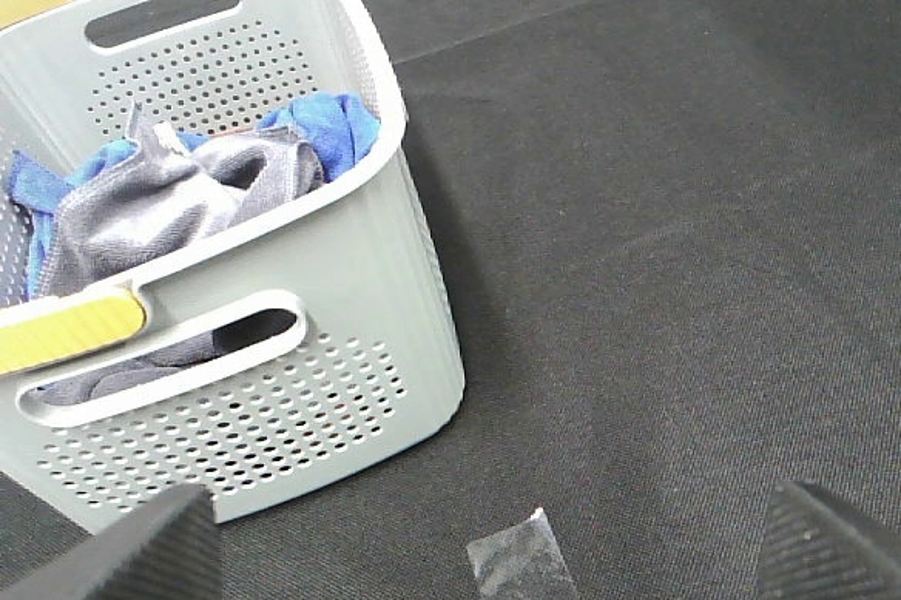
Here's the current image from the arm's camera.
[request] From the wrist camera, does the grey-lavender towel at (162, 201) show up left or right of the gripper?
[reply] Left.
[request] How far is it from the fingertips to the perforated grey basket at (309, 370), in inches?
[reply] 9.7 inches.
[request] Lateral offset, tool tip to the yellow strip at (70, 332), in inches?
[reply] Left: 6.0 inches.
[request] The grey-lavender towel at (162, 201): still ahead of the fingertips after they advance 20 inches in the direction they face?
[reply] No.
